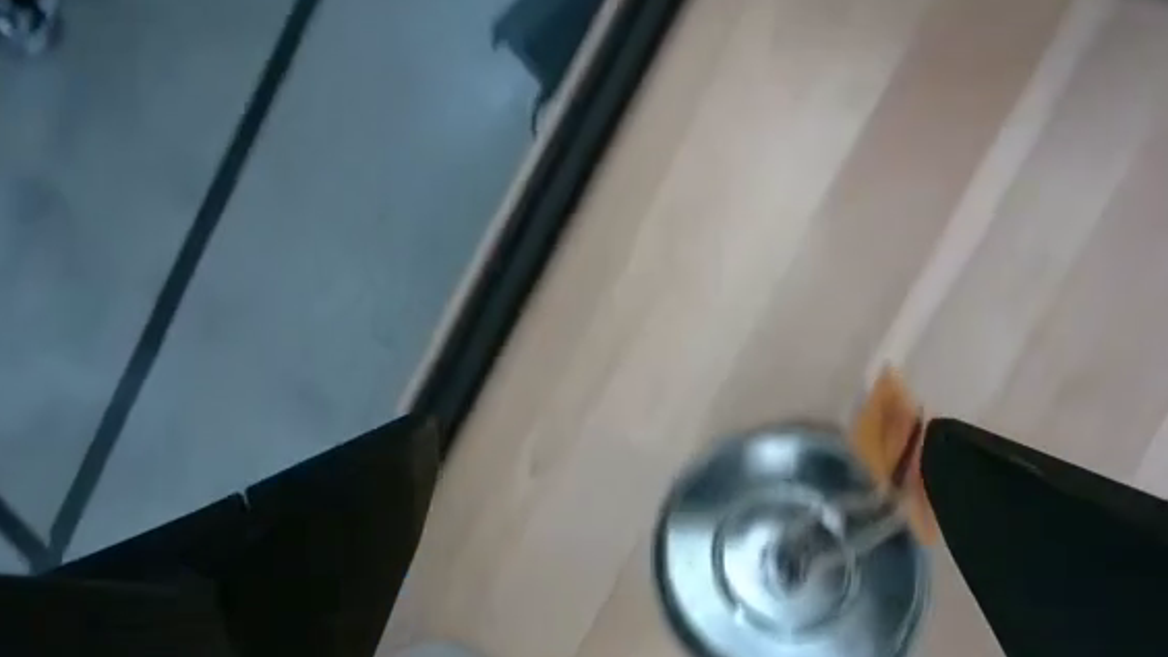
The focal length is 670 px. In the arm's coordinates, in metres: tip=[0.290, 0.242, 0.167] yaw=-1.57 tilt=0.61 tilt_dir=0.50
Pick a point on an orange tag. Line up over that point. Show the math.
Orange tag: pixel (889, 440)
Going straight down, the gripper lands at: (748, 446)
Gap right in the image ≈ 0.037 m
Gap up in the image ≈ 0.002 m
Image right, in the arm's axes = (cos(yaw), sin(yaw)) = (cos(-1.57), sin(-1.57)) = (0.001, -1.000)
Image up, in the arm's axes = (-sin(yaw), cos(yaw)) = (1.000, 0.001)
Move = gap right × image right + gap up × image up = 0.037 × (0.001, -1.000) + 0.002 × (1.000, 0.001) = (0.002, -0.037) m
New position = tip + move = (0.290, 0.242) + (0.002, -0.037) = (0.292, 0.205) m
Distance to move = √(0.002² + (-0.037)²) = 0.037 m
Lined up before moving (within 0.02 m)? 0.037 ≥ 0.02, so no
